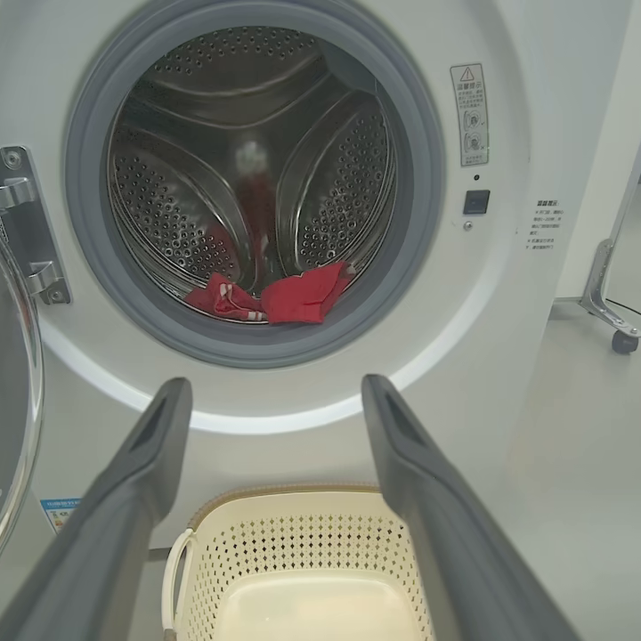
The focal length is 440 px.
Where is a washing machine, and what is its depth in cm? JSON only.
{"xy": [73, 154], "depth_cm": 35.5}
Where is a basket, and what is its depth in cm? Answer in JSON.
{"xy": [298, 566], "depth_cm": 54.5}
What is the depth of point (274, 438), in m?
0.499
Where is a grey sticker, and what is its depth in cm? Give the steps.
Pixel: (468, 72)
Edges: (466, 65), (477, 165)
Apparent size = √((477 - 466)² + (165 - 65)²) = 101 px
Physical size ≈ 7.7 cm
Distance from the camera = focal length · physical size / apparent size = 440 · 7.7 / 101 = 33.5 cm
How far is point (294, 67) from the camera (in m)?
0.377
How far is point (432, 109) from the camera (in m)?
0.351
